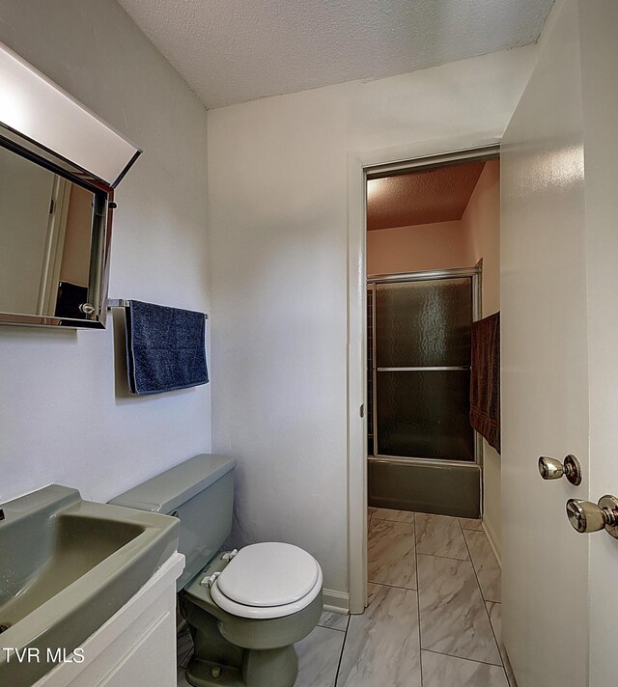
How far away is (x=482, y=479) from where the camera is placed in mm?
2533

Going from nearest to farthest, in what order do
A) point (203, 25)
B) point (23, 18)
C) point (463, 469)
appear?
point (23, 18), point (203, 25), point (463, 469)

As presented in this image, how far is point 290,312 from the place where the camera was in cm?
169

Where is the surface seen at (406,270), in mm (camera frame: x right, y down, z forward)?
(968, -727, 3574)

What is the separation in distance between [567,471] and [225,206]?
5.56ft

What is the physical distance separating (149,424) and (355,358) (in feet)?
2.89

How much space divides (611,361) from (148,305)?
1.32m

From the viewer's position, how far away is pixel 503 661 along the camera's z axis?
1.37 m

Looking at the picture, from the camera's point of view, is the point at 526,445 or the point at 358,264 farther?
the point at 358,264

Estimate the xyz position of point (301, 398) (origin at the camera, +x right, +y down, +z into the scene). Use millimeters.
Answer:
(-34, 255, 1674)

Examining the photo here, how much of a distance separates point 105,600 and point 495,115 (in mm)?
1960

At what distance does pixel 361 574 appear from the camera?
161cm

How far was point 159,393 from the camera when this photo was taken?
4.47 ft

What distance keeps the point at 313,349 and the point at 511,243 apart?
88 centimetres

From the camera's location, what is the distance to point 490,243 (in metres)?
2.32

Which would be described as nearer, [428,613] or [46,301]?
[46,301]

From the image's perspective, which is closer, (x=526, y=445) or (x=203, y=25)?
(x=526, y=445)

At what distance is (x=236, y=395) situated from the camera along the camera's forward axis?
177cm

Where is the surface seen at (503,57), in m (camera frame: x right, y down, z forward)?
(0.79, -1.16, 1.45)

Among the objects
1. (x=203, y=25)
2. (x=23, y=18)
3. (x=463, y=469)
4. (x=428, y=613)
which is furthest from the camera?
(x=463, y=469)

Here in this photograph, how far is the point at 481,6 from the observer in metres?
1.25

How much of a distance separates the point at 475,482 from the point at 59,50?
307 cm

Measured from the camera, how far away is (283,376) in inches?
66.9
